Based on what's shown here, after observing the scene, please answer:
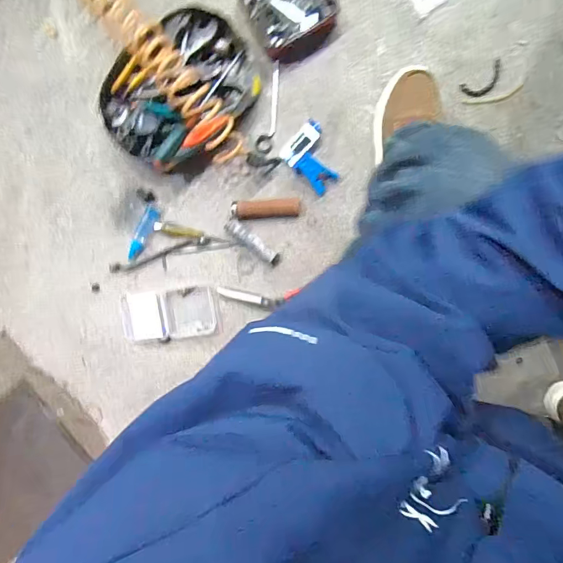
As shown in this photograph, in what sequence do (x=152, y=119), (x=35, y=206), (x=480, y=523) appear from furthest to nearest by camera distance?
(x=35, y=206)
(x=152, y=119)
(x=480, y=523)

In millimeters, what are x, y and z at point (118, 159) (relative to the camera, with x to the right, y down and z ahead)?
(-337, -252, 817)

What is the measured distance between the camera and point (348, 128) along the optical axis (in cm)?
79.2

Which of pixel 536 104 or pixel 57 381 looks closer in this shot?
pixel 536 104

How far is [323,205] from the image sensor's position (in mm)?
835

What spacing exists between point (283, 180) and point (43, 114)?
20.60 inches

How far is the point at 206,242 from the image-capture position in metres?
0.84

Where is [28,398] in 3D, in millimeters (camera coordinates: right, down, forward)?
(-594, 274, 941)

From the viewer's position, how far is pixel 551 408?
833 millimetres

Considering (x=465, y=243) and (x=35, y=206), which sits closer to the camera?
(x=465, y=243)

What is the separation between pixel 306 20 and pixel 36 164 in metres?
0.63

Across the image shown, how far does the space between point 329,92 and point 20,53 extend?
0.64 meters

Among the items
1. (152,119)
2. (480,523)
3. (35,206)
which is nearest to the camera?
(480,523)

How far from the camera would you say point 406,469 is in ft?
0.71

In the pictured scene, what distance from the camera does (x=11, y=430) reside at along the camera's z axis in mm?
951

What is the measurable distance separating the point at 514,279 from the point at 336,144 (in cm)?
62.4

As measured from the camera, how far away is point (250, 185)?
2.726 feet

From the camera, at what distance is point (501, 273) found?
242 millimetres

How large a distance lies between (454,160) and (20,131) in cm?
88.7

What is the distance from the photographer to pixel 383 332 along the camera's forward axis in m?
0.24

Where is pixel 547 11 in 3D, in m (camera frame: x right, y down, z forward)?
(0.479, -0.488, 0.731)

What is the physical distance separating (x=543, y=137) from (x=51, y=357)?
1.13 m

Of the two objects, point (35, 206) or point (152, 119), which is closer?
point (152, 119)
